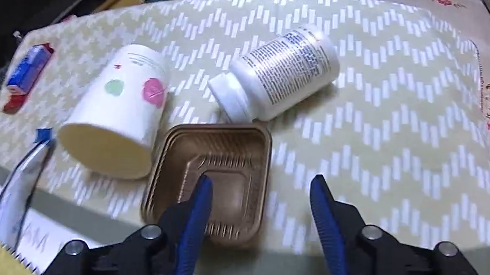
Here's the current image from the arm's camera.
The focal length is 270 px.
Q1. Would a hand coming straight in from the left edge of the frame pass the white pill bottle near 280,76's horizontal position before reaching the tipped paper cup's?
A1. no

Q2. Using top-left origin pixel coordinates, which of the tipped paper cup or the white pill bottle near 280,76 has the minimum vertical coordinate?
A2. the white pill bottle

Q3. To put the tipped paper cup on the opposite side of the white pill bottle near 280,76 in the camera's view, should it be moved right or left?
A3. right

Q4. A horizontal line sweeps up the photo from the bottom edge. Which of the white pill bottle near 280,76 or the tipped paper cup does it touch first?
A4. the tipped paper cup

